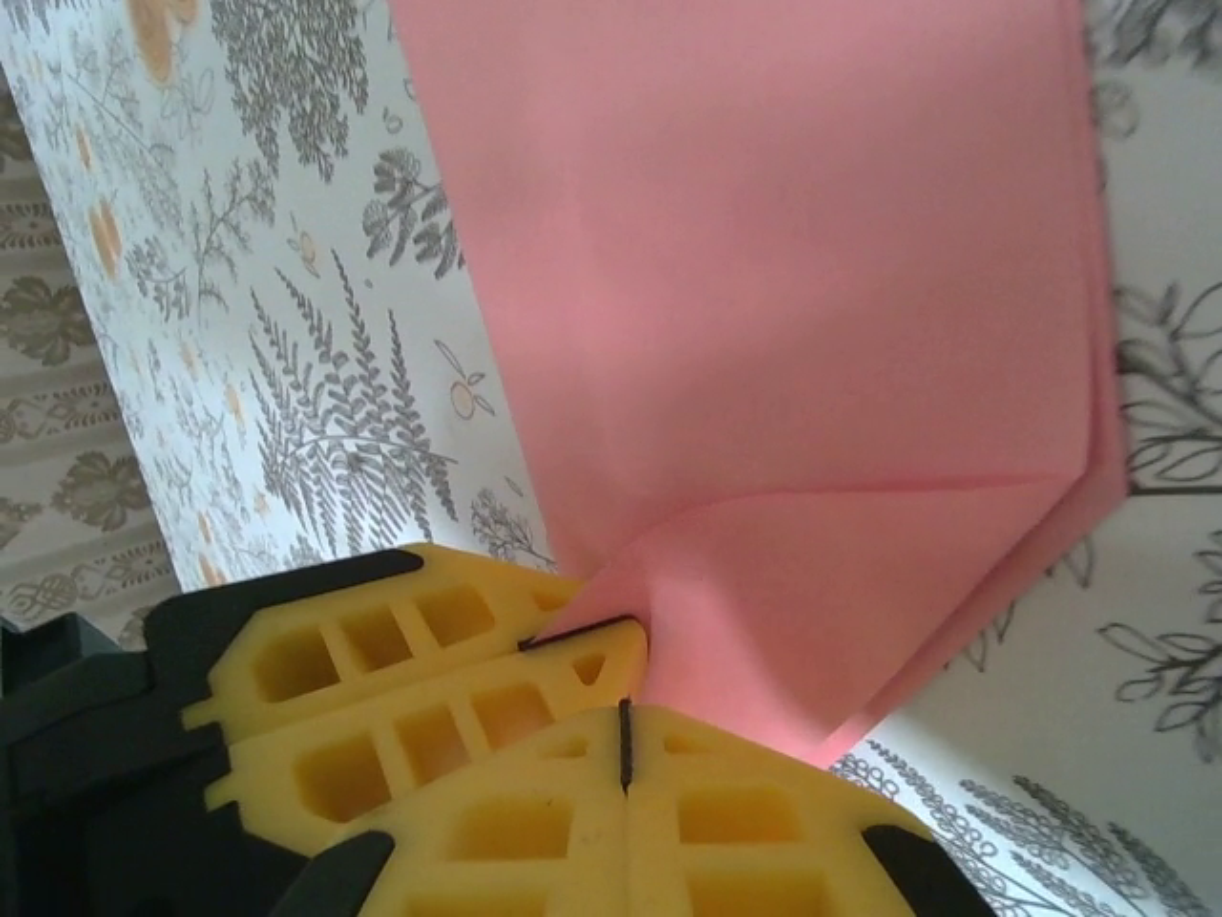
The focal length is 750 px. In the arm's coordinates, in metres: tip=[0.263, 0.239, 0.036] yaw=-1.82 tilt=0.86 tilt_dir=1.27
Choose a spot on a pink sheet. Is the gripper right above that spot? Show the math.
Pink sheet: at (783, 239)
Where the gripper would land: (743, 664)
Error right in the image ≈ 0.000 m
Error up in the image ≈ 0.059 m
Image right, in the arm's axes = (cos(yaw), sin(yaw)) = (cos(-1.82), sin(-1.82)) = (-0.247, -0.969)
Image up, in the arm's axes = (-sin(yaw), cos(yaw)) = (0.969, -0.247)
Move = error right × image right + error up × image up = 0.000 × (-0.247, -0.969) + 0.059 × (0.969, -0.247) = (0.057, -0.015) m
Target = tip + move = (0.263, 0.239) + (0.057, -0.015) = (0.320, 0.224) m
Distance to move = √(0.057² + (-0.015)²) = 0.059 m
Lined up (within 0.02 m)? 0.059 ≥ 0.02, so no
